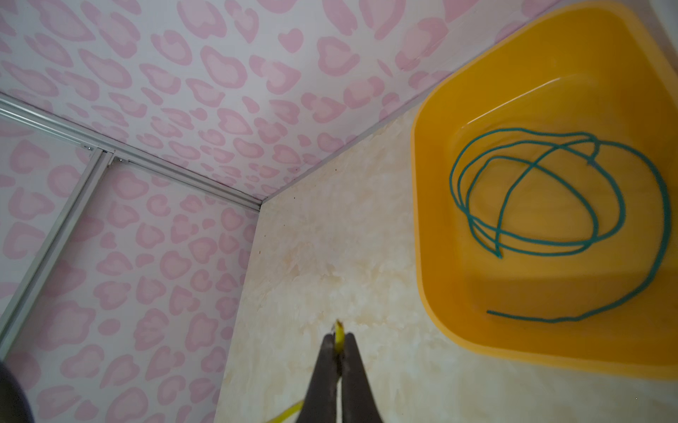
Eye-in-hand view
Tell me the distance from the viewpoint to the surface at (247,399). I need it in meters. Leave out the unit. 0.472
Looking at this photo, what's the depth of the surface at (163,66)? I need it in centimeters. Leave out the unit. 40.5
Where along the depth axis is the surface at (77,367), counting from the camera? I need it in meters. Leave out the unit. 0.495
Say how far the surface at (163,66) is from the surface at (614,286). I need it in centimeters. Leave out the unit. 61.4
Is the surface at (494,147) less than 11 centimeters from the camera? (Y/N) N.
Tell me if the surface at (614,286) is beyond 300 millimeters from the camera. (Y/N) N.
